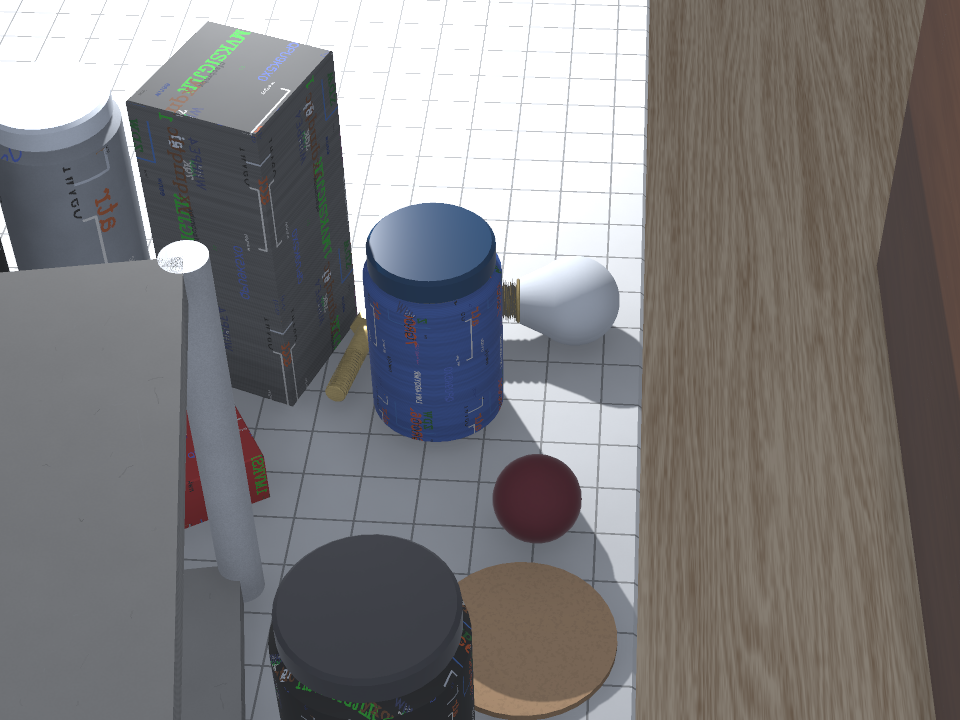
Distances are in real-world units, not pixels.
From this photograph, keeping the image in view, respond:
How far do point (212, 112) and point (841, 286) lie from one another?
1.31 m

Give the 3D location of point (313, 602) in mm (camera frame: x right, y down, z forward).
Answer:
(-66, 96, 675)

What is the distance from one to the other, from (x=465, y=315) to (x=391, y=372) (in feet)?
0.19

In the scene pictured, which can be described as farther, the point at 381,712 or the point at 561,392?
the point at 561,392

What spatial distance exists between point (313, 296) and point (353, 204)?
15.7cm

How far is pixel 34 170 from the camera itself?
90.5 cm

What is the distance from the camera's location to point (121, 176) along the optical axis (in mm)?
940

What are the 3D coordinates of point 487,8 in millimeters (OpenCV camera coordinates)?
(5, -253, 1224)

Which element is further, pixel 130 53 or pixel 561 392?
pixel 130 53

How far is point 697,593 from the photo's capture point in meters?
1.69

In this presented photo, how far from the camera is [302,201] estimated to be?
875 millimetres

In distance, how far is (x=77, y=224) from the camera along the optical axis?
0.93 m

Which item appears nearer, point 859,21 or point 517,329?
point 517,329

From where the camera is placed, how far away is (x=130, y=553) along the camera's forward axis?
1.918 ft

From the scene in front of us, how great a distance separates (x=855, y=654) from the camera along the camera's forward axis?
1630 millimetres

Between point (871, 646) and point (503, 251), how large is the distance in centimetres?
78.6

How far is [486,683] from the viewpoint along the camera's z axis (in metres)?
0.80
